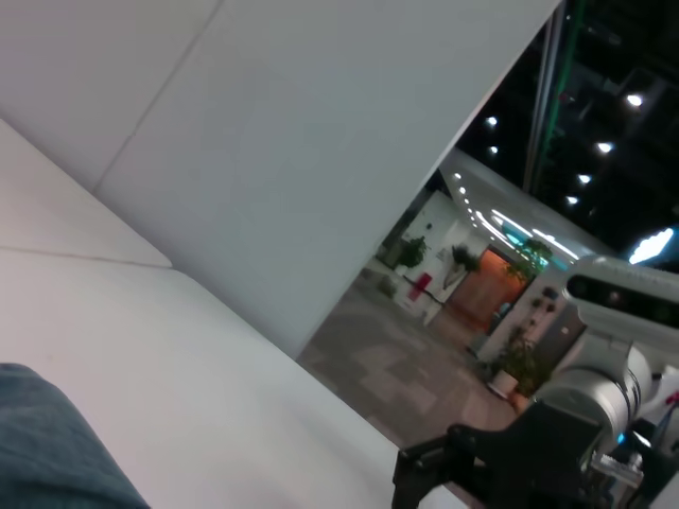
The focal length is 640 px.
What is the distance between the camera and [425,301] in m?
5.886

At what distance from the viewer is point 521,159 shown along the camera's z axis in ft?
18.725

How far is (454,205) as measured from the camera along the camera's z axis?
5854mm

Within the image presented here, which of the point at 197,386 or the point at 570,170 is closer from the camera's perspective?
the point at 197,386

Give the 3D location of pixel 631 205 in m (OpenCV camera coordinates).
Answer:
(2.492, -0.445, 5.422)

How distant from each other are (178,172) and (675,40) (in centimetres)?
346.6

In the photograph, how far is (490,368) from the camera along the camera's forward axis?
579.5cm

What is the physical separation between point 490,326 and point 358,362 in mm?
2159

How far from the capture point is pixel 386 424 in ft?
10.799

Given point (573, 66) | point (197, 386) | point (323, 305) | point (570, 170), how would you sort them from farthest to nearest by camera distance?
1. point (570, 170)
2. point (573, 66)
3. point (323, 305)
4. point (197, 386)

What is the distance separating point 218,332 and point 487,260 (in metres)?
5.309

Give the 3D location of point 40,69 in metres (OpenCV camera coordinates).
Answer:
(-0.425, -0.277, 0.953)

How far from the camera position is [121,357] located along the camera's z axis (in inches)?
20.39

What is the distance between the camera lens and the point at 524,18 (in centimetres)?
78.9

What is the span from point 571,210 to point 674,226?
795mm

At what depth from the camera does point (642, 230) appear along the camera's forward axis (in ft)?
17.825

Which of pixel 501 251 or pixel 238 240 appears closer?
pixel 238 240

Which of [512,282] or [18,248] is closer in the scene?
[18,248]

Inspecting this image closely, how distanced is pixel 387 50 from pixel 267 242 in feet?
0.950

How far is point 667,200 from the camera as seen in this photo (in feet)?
16.563

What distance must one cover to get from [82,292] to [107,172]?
0.378 m

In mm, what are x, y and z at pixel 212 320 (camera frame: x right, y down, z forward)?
(-138, 72, 751)

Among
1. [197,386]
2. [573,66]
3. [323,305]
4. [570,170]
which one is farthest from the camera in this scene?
[570,170]
